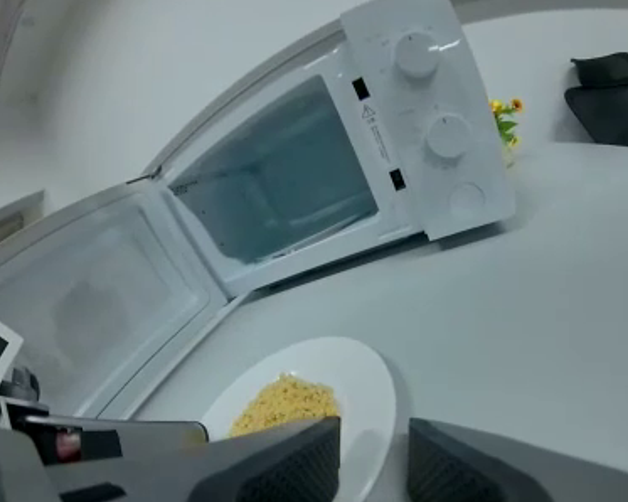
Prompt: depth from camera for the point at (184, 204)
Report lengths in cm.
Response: 41.4 cm

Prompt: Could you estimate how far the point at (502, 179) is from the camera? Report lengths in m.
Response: 0.202 m

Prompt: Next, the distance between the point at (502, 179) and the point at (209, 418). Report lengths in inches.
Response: 12.6 in

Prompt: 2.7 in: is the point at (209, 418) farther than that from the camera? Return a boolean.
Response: true

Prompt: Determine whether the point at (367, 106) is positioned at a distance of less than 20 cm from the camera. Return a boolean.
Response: false

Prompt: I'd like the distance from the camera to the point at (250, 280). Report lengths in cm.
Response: 40.8 cm

